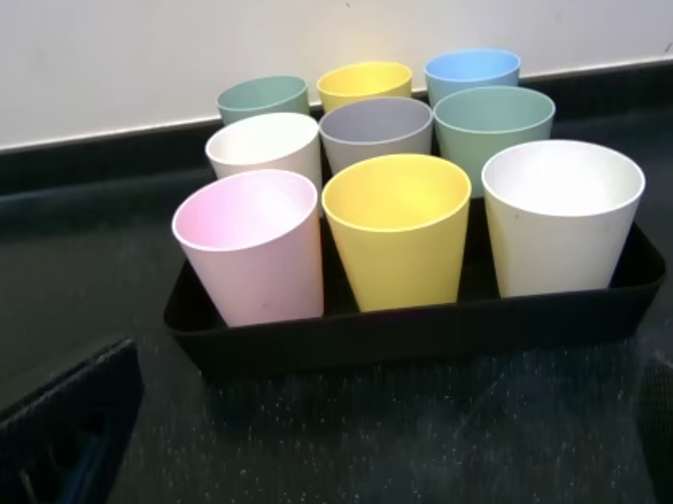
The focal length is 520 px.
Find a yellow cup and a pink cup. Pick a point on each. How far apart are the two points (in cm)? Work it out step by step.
Yellow cup: at (395, 198), depth ≈ 29.7 cm
Pink cup: at (245, 223), depth ≈ 30.1 cm
Gap across the image ≈ 8.7 cm
Depth gap = 30.1 - 29.7 = 0.4 cm
Distance = √(gap across the image² + depth gap²) = √(8.7² + 0.4²) = 8.7 cm
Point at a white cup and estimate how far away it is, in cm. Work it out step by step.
Location: (562, 184)
Opposite edges: (560, 141), (573, 290)
Size in the image = √((573 - 560)² + (290 - 141)²) = 150 px
True size ≈ 8.0 cm
Distance = focal length × true size / size in the image = 520 × 8.0 / 150 = 27.7 cm
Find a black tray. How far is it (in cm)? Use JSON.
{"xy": [488, 324], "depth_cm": 26.6}
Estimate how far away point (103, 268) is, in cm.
39.2
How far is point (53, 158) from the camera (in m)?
0.488
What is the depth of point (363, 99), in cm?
36.1
